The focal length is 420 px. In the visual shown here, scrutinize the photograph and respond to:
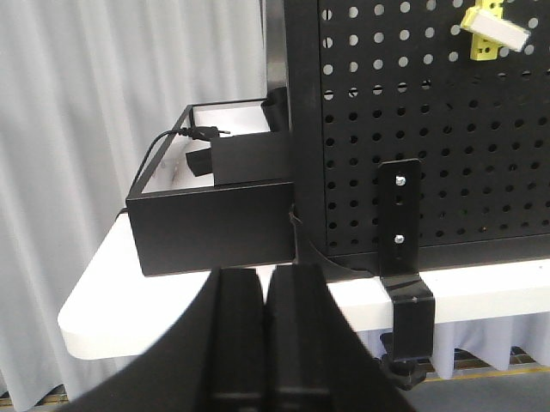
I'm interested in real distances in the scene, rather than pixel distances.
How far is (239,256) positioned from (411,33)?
21.1cm

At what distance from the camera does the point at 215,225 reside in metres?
0.34

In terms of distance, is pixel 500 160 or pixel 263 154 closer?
pixel 500 160

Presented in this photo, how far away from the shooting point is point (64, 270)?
46.36 inches

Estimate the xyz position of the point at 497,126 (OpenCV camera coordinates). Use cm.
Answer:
(15.8, -4.2, 29.0)

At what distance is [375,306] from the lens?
1.013 ft

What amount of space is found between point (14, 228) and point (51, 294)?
21.3 cm

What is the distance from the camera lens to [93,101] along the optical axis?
1.03 meters

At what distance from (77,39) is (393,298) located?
37.27 inches

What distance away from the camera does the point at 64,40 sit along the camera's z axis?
96.0cm

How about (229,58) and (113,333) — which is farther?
(229,58)

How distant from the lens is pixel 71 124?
3.293 feet

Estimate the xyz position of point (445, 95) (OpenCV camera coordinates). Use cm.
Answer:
(11.8, -6.1, 27.9)

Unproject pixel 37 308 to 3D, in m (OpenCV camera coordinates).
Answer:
(-0.624, 0.330, 1.175)

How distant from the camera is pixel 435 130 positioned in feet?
0.94

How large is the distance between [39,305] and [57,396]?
372 millimetres

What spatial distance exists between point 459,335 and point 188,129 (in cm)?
114.4

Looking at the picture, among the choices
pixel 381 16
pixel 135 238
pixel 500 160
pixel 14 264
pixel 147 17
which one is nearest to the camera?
pixel 381 16

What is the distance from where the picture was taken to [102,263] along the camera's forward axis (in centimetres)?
39.0

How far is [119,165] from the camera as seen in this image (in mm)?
1075

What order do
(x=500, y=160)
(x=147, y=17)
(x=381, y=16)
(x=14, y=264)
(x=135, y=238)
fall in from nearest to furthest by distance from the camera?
1. (x=381, y=16)
2. (x=500, y=160)
3. (x=135, y=238)
4. (x=147, y=17)
5. (x=14, y=264)

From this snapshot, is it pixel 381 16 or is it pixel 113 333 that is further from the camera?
pixel 113 333

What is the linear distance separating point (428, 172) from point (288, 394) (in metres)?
0.26
